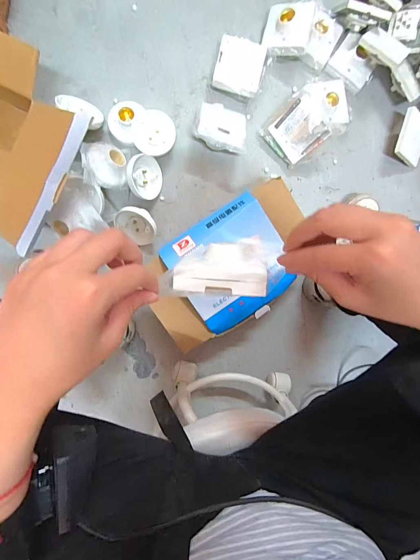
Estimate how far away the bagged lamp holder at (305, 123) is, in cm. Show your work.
Endpoints: (269, 147), (344, 86)
True size ≈ 19.3 cm
Size in pixels = sqrt((344 - 269)^2 + (147 - 86)^2) = 97 px
Focal length ≈ 290 px
Depth = focal length * true size / size in pixels = 290 * 19.3 / 97 = 57.7 cm
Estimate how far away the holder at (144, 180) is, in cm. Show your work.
Endpoints: (144, 154), (144, 200)
True size ≈ 8.6 cm
Size in pixels = 200 - 154 = 46 px
Depth = focal length * true size / size in pixels = 290 * 8.6 / 46 = 54.2 cm
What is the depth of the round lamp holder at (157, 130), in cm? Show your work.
Endpoints: (154, 109), (154, 157)
True size ≈ 9.1 cm
Size in pixels = 157 - 109 = 48 px
Depth = focal length * true size / size in pixels = 290 * 9.1 / 48 = 55.0 cm
